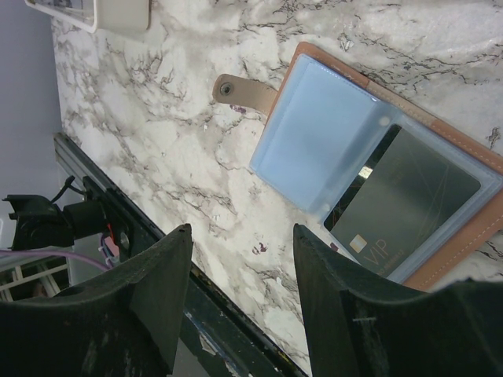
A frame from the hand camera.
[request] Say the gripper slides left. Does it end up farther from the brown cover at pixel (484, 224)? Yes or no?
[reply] yes
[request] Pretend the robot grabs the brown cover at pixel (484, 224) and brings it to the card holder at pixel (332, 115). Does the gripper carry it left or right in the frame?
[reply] left
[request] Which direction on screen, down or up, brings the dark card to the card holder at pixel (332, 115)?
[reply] up
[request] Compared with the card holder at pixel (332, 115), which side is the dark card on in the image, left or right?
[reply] right
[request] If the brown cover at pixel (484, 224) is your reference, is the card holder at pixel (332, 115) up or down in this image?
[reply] up
